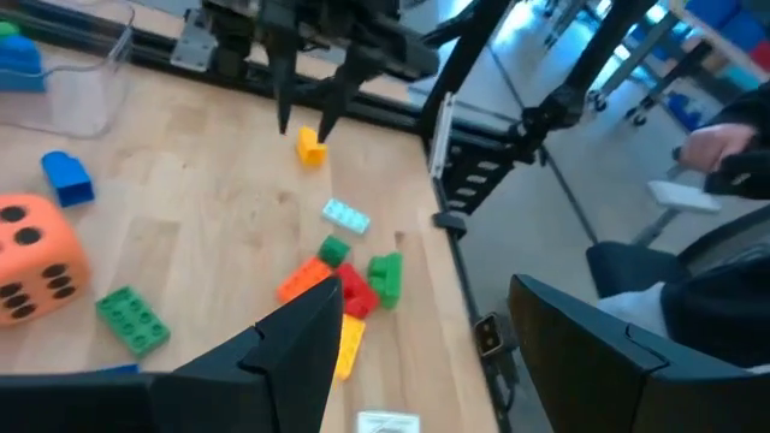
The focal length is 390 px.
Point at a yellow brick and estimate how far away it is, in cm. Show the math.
Position in the image: (354, 325)
Opposite edges: (345, 379), (354, 318)
Size in the image = sqrt((354 - 345)^2 + (379 - 318)^2) = 62 px
Real size ≈ 6.6 cm
Depth = focal length * real size / size in the image = 390 * 6.6 / 62 = 41.5 cm
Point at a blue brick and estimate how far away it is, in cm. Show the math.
Position in the image: (67, 178)
Opposite edges: (55, 152), (81, 203)
Size in the image = sqrt((81 - 55)^2 + (203 - 152)^2) = 57 px
Real size ≈ 6.0 cm
Depth = focal length * real size / size in the image = 390 * 6.0 / 57 = 41.1 cm
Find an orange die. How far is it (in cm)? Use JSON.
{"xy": [43, 262], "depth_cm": 30.4}
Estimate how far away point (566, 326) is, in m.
0.077
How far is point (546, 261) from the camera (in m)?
2.016
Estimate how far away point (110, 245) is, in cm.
40.5
